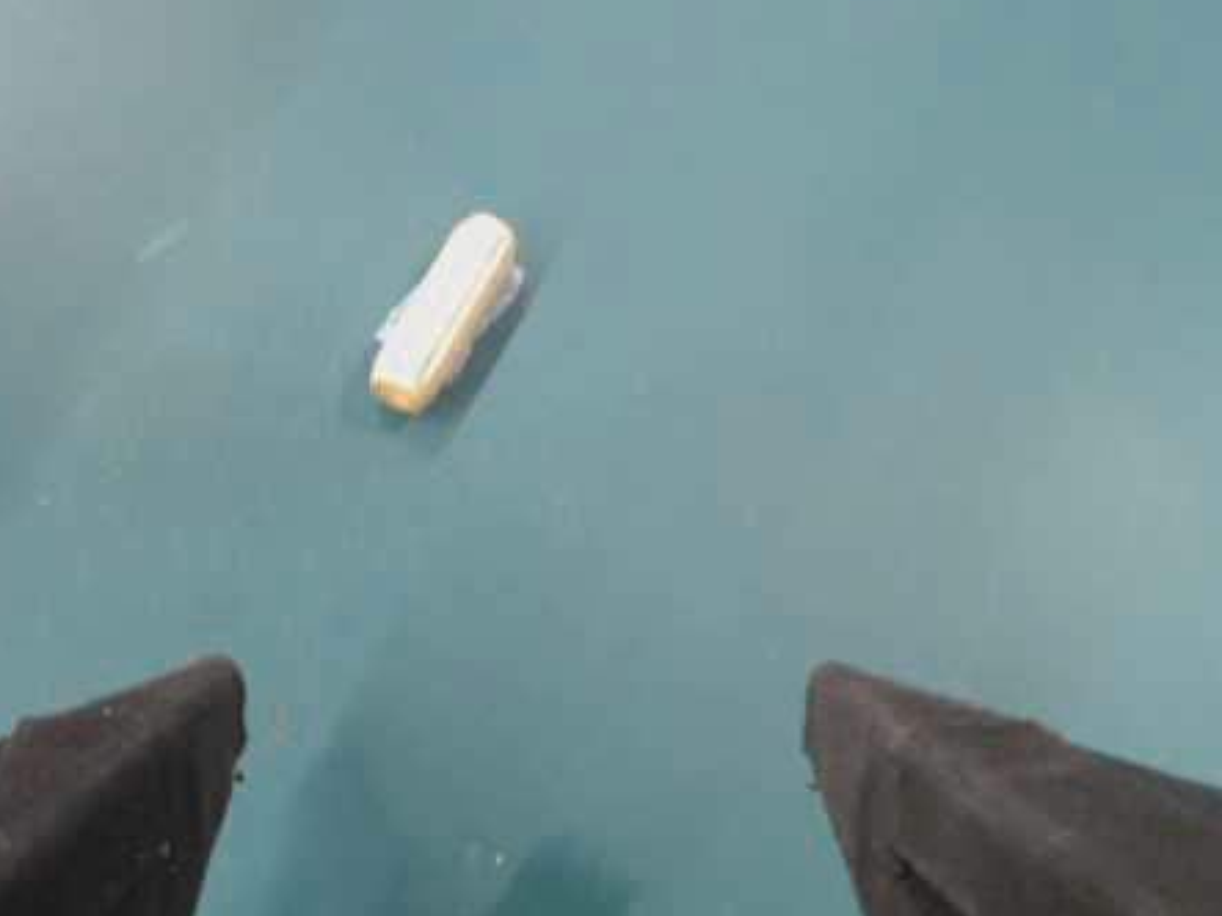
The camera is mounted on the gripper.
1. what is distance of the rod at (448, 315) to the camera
In camera coordinates, the rod at (448, 315) has a depth of 21.2 cm.
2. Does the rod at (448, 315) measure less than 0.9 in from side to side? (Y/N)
Y
